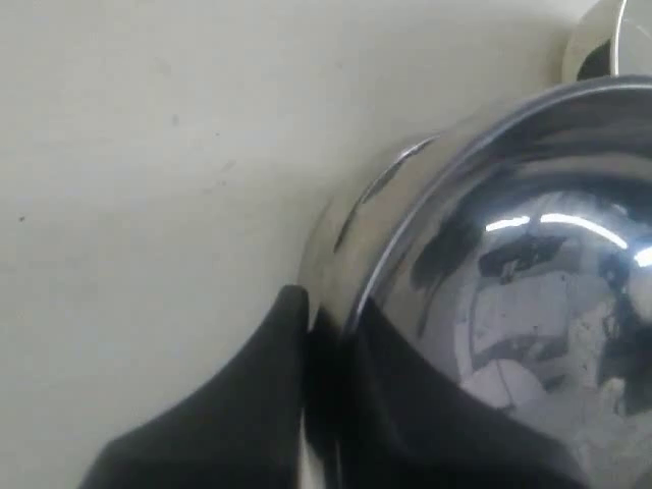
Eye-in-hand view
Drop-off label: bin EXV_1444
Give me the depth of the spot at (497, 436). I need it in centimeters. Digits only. 6.3
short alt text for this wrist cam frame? Gripper at a shiny metal bowl
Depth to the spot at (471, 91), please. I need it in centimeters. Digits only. 25.9
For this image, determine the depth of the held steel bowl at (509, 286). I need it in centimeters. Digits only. 16.0
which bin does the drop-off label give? The label gives bin EXV_1444.
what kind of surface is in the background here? Plain off-white surface with small specks
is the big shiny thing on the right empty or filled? Looks empty, just reflections inside
